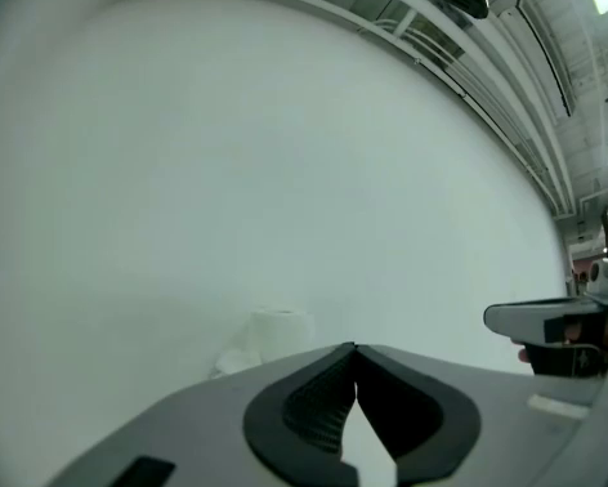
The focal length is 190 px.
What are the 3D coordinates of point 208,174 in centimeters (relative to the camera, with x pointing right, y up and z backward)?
(-17.8, 12.4, -34.2)

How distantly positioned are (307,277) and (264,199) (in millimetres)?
164

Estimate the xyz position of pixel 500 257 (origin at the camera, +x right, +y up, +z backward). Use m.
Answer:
(0.886, -0.058, -0.608)

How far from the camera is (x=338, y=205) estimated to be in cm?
40.3

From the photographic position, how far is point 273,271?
338 millimetres

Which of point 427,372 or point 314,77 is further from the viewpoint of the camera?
point 314,77

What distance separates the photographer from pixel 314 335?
329 mm

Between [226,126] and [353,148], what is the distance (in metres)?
0.301

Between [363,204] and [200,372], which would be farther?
[363,204]

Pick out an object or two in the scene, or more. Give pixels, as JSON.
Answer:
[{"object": "roll", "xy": [277, 334]}]

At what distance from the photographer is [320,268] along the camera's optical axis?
361 mm

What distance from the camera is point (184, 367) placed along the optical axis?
0.877 feet

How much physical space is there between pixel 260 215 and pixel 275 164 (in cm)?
11.5

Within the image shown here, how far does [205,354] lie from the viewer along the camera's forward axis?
0.281 meters

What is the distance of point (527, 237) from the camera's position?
83.6 cm

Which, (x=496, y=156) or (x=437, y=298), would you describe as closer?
(x=437, y=298)

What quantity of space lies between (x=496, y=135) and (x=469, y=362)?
1.870 metres

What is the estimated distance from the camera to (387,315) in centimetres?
37.7
